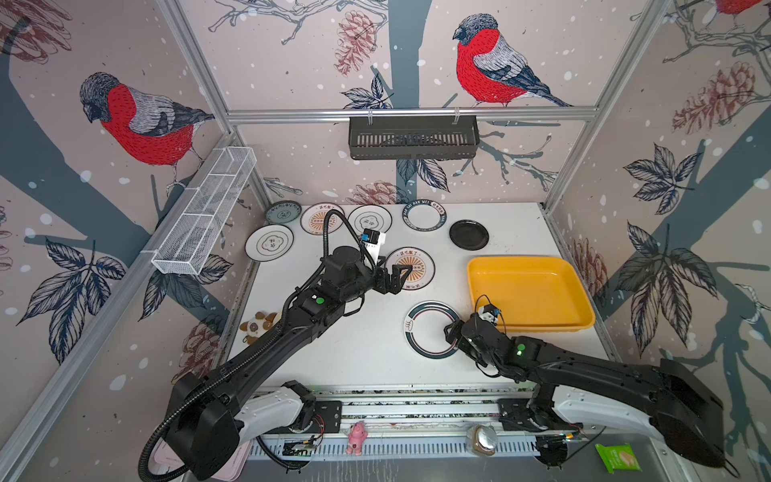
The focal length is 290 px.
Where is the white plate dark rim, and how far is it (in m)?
(269, 242), 1.112 m
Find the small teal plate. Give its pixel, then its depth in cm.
(282, 211), 121.4 cm
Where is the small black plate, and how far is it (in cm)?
(469, 235), 112.4 cm
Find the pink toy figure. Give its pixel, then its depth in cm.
(357, 433), 69.5 cm
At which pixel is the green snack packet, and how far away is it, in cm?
(618, 457), 67.7 cm
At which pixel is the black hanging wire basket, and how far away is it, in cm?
(395, 137), 107.3 cm
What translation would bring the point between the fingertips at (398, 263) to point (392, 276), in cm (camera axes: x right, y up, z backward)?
-1.3, -1.9, 9.7
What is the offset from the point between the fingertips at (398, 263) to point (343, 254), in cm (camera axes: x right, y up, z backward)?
-11.4, 3.8, 16.9
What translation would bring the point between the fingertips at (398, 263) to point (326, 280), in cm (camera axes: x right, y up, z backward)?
-14.7, -1.5, 17.4
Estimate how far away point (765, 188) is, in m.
0.516
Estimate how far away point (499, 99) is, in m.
0.938
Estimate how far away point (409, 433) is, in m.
0.725
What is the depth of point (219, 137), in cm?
94.2
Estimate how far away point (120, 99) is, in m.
0.613
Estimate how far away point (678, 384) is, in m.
0.464
